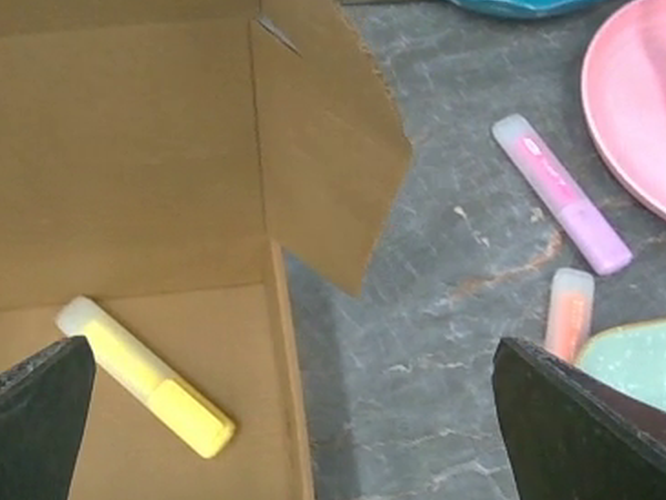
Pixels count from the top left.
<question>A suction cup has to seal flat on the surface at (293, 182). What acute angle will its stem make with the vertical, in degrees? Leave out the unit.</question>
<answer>89</answer>
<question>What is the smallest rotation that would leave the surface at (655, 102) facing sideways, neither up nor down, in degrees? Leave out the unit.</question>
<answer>87</answer>
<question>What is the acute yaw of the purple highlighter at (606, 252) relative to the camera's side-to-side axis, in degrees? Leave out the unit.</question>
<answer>62</answer>
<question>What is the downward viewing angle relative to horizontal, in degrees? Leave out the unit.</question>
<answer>65</answer>
